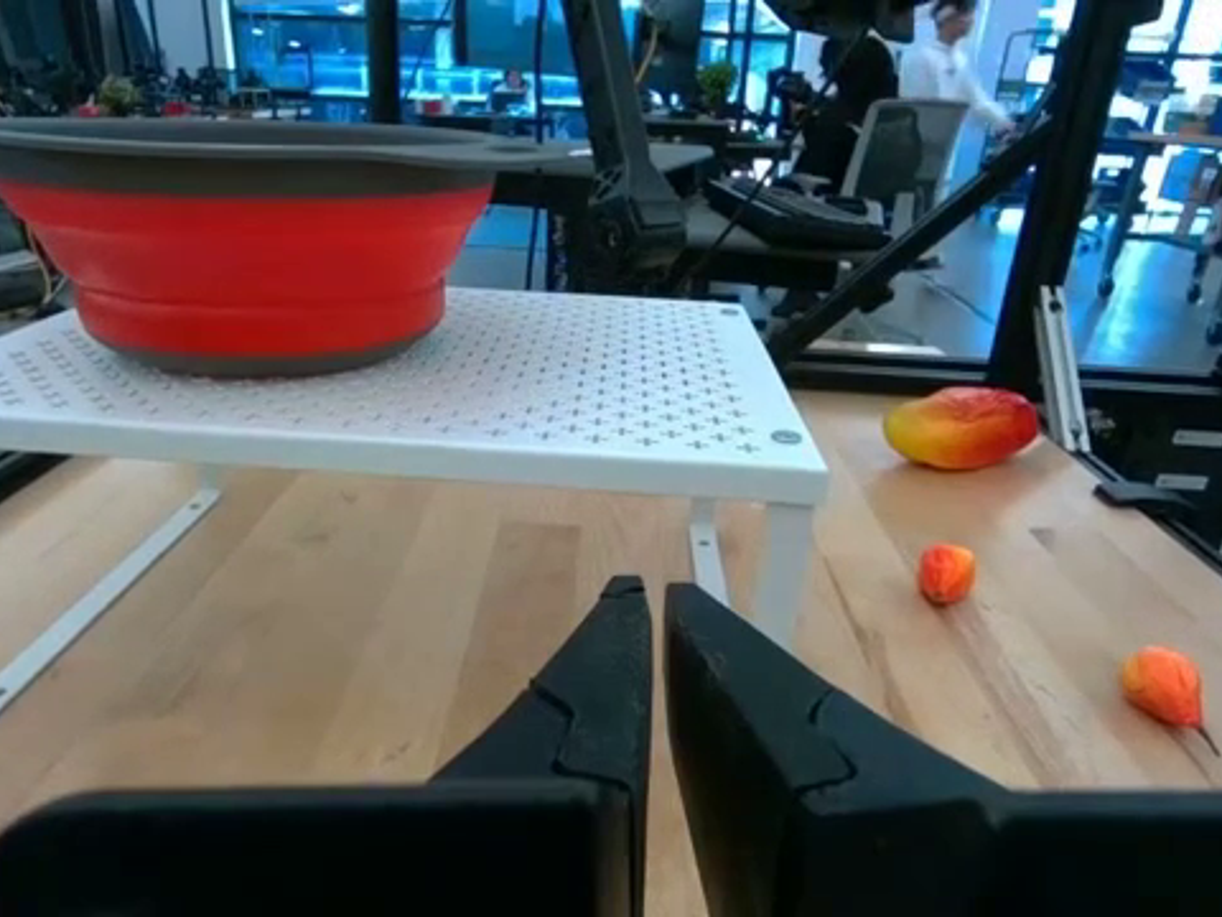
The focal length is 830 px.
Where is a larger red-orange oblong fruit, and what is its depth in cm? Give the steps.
Pixel: (955, 431)
Edge pixels: (884, 429), (1037, 429)
Span in pixels = 1037 - 884 = 153 px
Actual span ≈ 11.1 cm
Distance from the camera = focal length · actual span / span in pixels = 830 · 11.1 / 153 = 60.2 cm
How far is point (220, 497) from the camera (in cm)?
50.5
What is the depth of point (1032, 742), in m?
0.34
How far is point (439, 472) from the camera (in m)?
0.25
